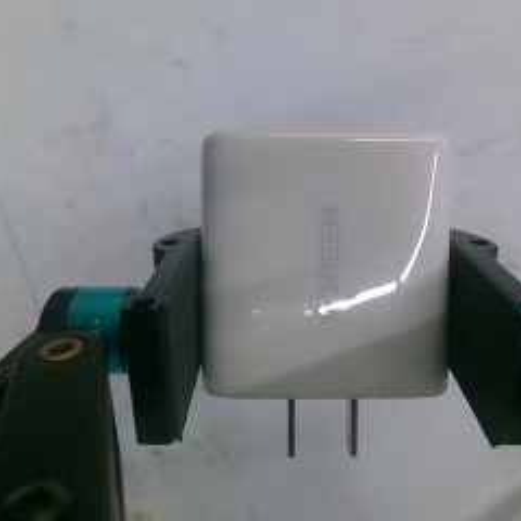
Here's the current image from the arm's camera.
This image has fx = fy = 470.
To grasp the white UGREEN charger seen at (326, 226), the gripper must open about 0.05 meters.
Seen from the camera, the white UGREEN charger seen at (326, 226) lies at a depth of 0.09 meters.
